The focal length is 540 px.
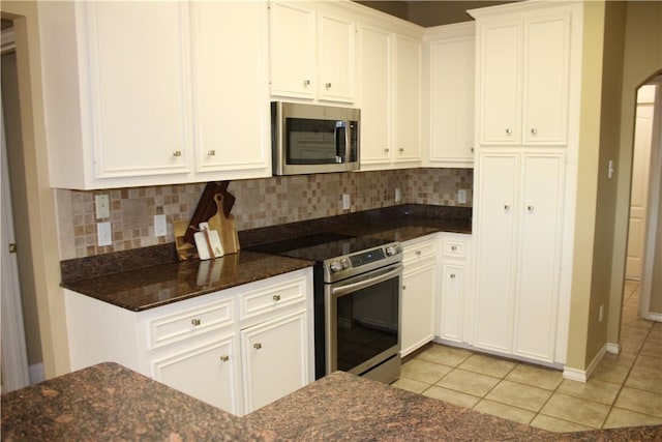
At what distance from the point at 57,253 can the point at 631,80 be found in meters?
3.92

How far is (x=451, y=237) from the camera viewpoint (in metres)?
4.08

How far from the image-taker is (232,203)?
3.16 meters

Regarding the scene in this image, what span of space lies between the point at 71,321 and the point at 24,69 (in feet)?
3.71

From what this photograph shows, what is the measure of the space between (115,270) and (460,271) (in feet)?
8.18

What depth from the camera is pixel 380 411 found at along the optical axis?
1192mm

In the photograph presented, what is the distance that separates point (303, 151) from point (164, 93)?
0.95 meters

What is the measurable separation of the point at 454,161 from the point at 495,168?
0.48 m

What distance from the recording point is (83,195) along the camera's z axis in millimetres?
2518

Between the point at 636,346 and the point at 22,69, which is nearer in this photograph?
the point at 22,69

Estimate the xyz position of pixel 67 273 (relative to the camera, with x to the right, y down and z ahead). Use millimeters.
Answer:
(-1213, 243, 2471)

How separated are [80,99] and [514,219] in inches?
112

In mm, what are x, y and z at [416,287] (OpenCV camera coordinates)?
(622, 483, 3908)

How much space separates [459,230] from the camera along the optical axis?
4051 mm

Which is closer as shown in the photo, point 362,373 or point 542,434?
point 542,434

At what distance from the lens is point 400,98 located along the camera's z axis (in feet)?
13.4

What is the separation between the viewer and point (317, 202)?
3.92 metres

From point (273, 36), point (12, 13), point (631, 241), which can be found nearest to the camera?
point (12, 13)

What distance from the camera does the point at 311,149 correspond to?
10.6 feet

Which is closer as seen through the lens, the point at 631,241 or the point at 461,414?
the point at 461,414

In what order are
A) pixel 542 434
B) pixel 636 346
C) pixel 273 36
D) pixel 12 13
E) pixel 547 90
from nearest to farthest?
pixel 542 434 → pixel 12 13 → pixel 273 36 → pixel 547 90 → pixel 636 346

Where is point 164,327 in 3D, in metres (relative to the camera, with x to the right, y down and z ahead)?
(-0.69, 0.44, 2.21)

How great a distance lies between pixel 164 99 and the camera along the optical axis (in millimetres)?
2449
